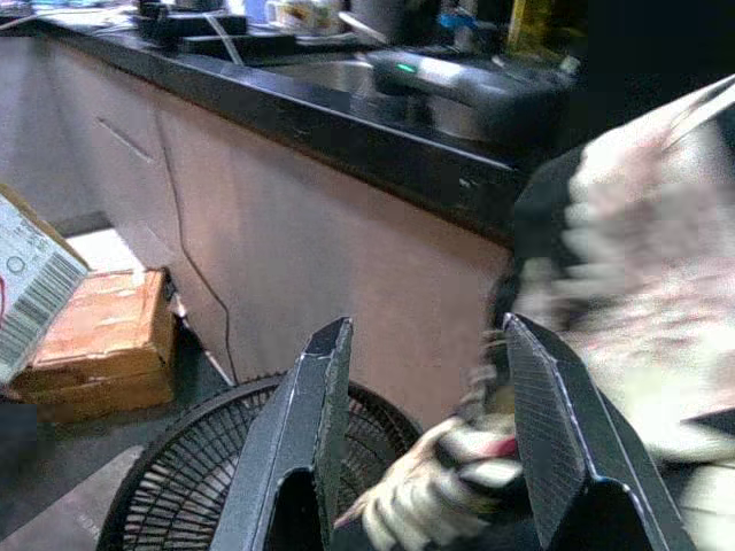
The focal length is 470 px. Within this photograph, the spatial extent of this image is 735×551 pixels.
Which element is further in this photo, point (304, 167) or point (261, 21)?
point (261, 21)

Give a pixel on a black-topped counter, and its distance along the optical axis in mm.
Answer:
(346,115), 434 mm

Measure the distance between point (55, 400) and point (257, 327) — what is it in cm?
48.1

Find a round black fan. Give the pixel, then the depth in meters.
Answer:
(195, 483), 0.444 meters

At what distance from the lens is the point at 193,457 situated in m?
0.442

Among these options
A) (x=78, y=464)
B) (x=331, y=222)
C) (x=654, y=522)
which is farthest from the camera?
(x=78, y=464)

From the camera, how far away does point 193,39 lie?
0.790m

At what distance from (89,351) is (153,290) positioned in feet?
0.610

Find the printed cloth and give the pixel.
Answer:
[448,495]

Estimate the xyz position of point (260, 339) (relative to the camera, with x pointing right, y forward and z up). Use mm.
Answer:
(-197, 818, -112)

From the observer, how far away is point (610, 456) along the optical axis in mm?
67

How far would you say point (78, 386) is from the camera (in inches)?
36.64

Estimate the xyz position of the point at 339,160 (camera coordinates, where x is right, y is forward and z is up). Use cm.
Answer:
(-3.4, 47.7, 11.8)

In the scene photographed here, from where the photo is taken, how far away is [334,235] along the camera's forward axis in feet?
1.766

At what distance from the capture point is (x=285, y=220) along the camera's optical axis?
2.041 feet

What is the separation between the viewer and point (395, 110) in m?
0.422

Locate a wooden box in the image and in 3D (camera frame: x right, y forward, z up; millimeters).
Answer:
(98, 346), at (-549, 929, -141)

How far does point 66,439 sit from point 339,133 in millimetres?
897

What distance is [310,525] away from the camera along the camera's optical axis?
7.0 cm

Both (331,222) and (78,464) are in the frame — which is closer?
(331,222)

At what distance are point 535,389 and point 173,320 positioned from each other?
113.6 centimetres
